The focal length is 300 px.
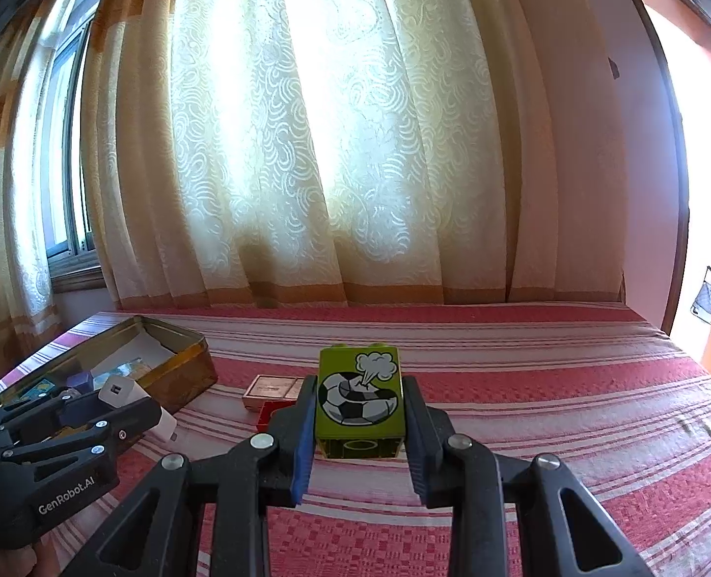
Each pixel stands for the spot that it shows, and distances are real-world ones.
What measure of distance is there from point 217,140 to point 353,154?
0.771 ft

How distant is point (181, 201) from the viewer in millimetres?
444

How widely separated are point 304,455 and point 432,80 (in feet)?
1.56

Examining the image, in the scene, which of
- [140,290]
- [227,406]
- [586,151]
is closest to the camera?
[227,406]

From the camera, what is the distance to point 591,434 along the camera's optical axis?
17.1 centimetres

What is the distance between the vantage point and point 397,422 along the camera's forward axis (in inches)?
3.65

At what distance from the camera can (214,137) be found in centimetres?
41.7

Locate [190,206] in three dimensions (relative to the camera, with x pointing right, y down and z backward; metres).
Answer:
(-0.270, -0.138, -0.431)

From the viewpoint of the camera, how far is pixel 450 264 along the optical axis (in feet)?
1.45

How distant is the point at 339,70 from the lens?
354mm

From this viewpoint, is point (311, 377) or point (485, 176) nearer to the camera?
point (311, 377)

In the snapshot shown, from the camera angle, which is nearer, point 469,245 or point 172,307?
point 469,245

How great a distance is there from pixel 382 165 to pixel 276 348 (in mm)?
282

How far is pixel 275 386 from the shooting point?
10.29 inches

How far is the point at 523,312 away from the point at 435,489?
16.19 inches

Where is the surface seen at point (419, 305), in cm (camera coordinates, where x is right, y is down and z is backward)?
(9.9, 2.6, -45.8)

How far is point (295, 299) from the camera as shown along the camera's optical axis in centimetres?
49.0

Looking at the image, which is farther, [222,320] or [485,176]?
[222,320]

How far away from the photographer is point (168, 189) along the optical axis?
1.416 ft

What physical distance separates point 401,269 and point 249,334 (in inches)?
9.52

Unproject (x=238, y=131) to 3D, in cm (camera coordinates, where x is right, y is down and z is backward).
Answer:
(-19.2, -26.3, -42.5)

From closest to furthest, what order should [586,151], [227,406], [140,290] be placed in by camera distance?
1. [227,406]
2. [586,151]
3. [140,290]

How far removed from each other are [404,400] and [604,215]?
48.8 centimetres
